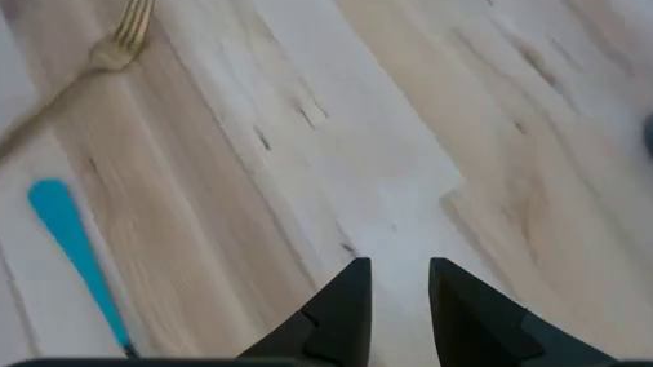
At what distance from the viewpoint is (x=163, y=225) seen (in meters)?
0.217

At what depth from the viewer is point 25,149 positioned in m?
0.237

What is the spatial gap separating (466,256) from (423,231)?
2.4 centimetres

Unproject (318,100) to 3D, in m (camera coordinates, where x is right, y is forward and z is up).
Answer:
(-0.004, 0.240, 0.047)

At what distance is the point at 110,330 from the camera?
20.0cm

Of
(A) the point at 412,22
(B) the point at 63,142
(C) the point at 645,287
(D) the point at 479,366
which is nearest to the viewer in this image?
(D) the point at 479,366

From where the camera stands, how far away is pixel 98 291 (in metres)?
0.206

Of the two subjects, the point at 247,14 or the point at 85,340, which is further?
the point at 247,14

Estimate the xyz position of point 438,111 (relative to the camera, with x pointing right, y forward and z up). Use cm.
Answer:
(6.3, 23.4, 4.0)

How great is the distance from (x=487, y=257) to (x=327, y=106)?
11.8 cm

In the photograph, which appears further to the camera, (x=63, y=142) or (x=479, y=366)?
(x=63, y=142)

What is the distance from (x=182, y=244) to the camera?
21.3cm

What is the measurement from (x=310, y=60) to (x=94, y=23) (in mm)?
132

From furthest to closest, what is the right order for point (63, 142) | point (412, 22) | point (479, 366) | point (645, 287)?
point (412, 22) > point (63, 142) > point (645, 287) > point (479, 366)

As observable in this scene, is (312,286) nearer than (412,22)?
Yes

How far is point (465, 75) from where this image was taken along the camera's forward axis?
0.242 meters

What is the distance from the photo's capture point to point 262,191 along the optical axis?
8.72 inches

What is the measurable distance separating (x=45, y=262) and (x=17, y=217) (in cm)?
3.0

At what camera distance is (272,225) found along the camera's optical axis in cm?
21.5

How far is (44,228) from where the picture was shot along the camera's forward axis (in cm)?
22.0

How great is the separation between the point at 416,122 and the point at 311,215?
0.078m

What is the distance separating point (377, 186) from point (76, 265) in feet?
0.500

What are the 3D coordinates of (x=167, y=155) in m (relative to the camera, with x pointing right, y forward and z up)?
(-0.084, 0.232, 0.015)
